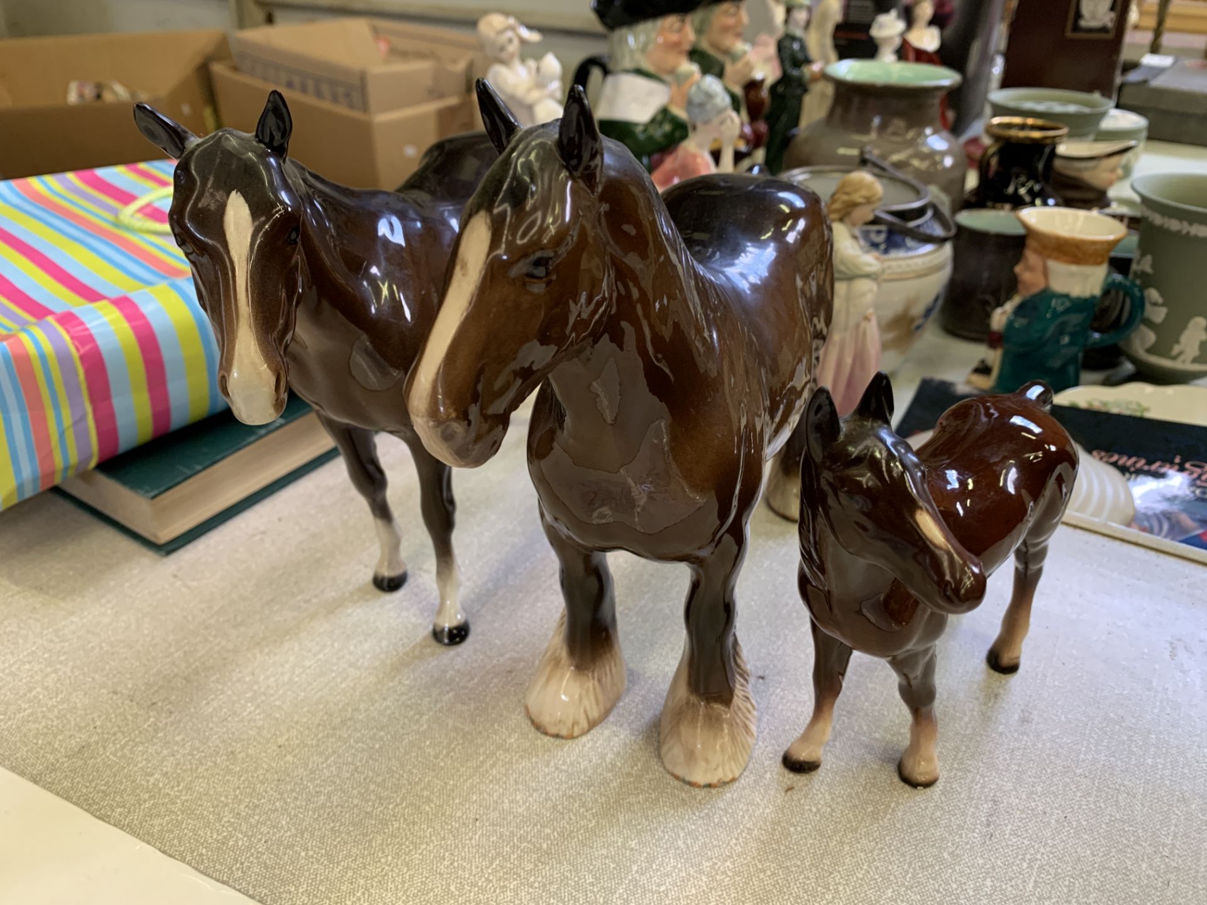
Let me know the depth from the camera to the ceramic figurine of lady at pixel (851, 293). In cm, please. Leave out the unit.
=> 67.7
